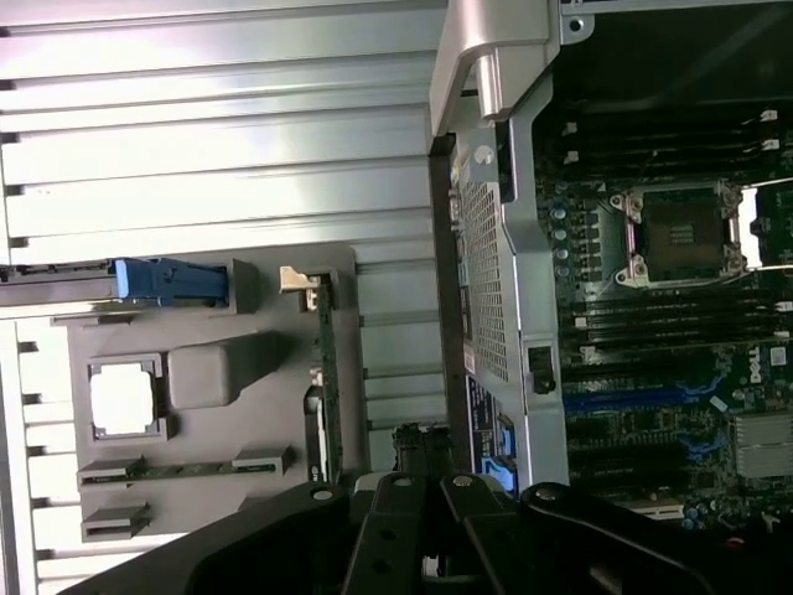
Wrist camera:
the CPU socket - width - 3.2 inches
